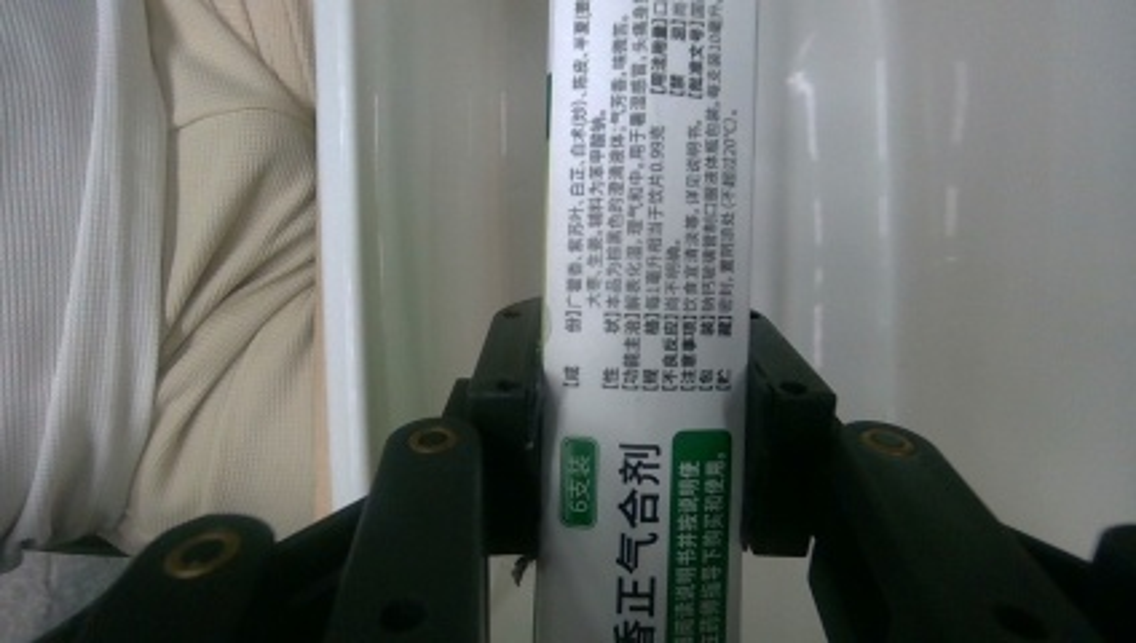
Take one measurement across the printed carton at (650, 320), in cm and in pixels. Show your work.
Actual size ~ 2.9 cm
Opposite edges: (541, 318), (747, 323)
Apparent size = sqrt((747 - 541)**2 + (323 - 318)**2) = 206 px
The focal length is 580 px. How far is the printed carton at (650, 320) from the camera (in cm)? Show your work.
Depth = focal length * actual size / apparent size = 580 * 2.9 / 206 = 8.2 cm
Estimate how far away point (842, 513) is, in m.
0.07
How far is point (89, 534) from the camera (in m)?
0.30
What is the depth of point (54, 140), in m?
0.24
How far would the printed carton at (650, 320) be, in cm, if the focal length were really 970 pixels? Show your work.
Depth = focal length * actual size / apparent size = 970 * 2.9 / 206 = 13.7 cm
